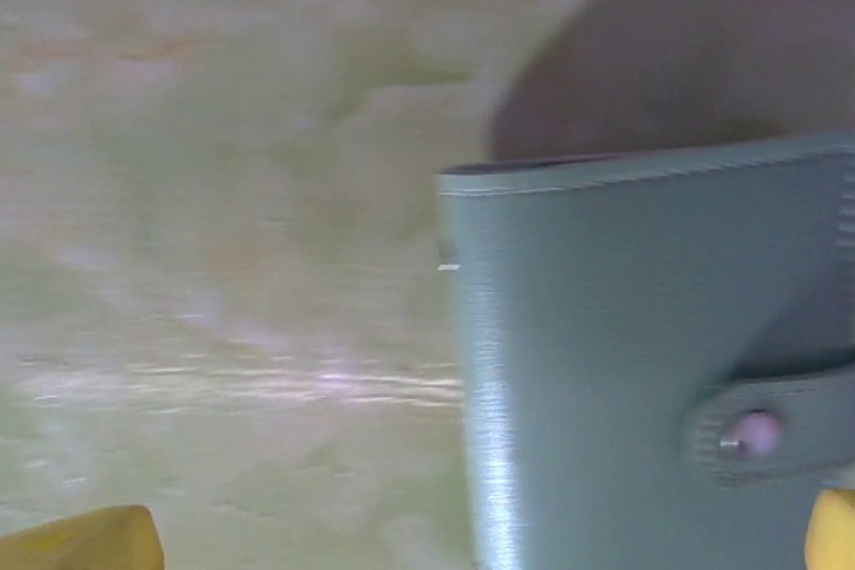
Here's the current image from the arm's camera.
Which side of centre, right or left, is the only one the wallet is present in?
Right
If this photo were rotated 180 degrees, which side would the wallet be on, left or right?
Left
